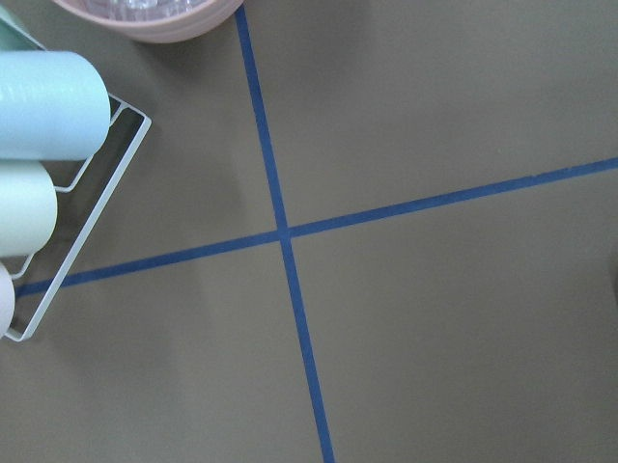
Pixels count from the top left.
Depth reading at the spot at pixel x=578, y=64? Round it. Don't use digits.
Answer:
sixteen inches
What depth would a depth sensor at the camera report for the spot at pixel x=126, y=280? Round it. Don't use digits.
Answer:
sixteen inches
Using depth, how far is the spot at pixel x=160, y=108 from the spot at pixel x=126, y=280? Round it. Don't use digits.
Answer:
six inches
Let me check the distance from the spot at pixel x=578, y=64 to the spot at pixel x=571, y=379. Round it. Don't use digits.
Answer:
eleven inches
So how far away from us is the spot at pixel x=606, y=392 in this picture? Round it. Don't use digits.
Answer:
sixteen inches
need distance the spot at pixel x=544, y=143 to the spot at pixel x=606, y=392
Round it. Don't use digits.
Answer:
nine inches
